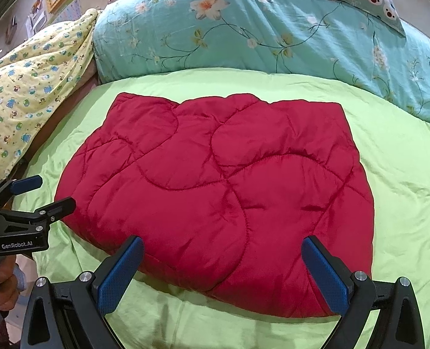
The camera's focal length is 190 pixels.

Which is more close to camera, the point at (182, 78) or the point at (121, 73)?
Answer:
the point at (182, 78)
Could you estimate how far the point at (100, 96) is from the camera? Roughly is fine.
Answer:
63 centimetres
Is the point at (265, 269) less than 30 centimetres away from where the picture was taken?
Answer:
yep
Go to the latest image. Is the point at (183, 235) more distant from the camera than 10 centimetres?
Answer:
yep
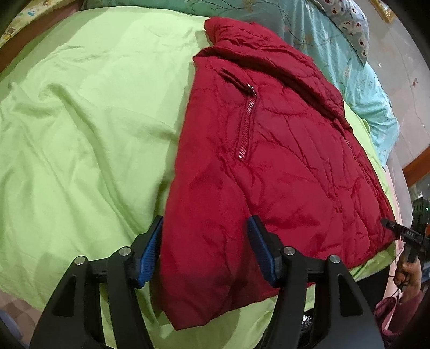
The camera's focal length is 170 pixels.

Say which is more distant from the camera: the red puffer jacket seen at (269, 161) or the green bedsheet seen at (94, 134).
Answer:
the red puffer jacket
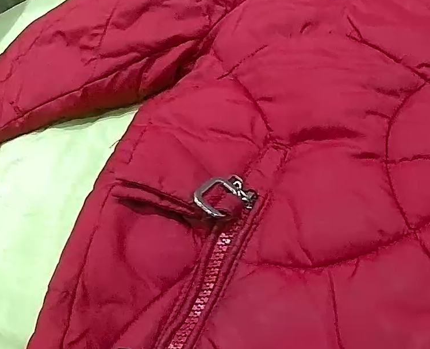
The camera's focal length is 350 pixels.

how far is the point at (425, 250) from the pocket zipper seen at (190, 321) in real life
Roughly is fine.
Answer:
10 centimetres
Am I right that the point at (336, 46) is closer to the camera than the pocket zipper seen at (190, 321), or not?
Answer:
nope
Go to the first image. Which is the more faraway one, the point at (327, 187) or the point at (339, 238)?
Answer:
the point at (327, 187)
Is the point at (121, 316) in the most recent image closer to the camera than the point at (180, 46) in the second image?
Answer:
yep
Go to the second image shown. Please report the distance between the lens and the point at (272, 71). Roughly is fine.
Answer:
25 centimetres
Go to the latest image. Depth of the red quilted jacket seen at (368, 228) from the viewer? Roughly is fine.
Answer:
14 centimetres
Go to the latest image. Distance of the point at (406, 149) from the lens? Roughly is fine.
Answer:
15 centimetres
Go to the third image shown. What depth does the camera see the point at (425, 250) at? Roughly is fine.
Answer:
12 centimetres
